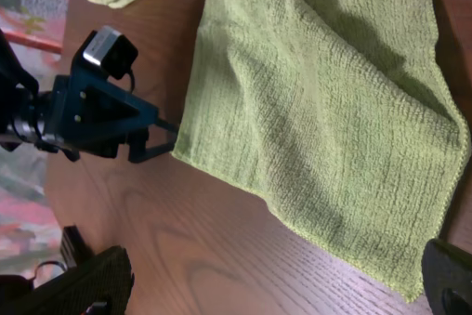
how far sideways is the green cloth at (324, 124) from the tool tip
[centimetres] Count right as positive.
4.0
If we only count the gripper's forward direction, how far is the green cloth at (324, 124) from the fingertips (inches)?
5.6
